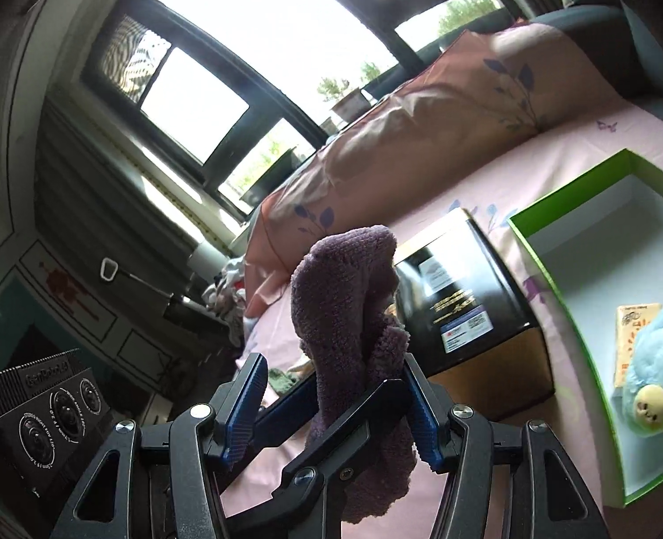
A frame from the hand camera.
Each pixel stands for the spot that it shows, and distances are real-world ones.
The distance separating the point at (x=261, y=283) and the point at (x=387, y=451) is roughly 71 cm.
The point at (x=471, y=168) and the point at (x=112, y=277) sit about 156 cm from each other.
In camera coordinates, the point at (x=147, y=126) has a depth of 113 cm.
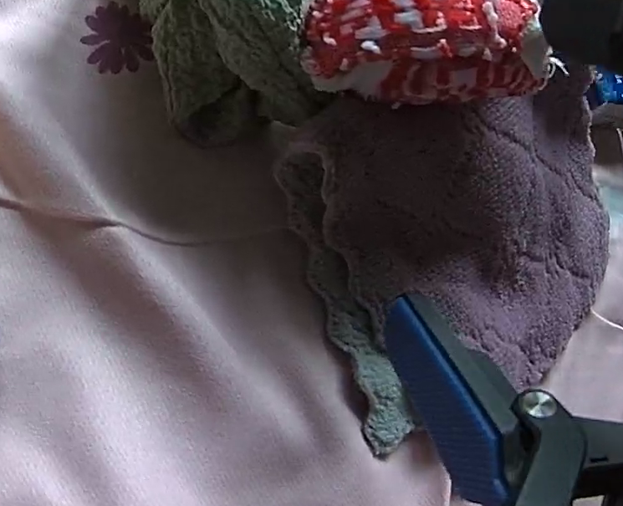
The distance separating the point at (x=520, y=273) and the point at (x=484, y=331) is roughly 3 cm.
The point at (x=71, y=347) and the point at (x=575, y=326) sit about 19 cm from each other.
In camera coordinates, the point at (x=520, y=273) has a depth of 17 cm.
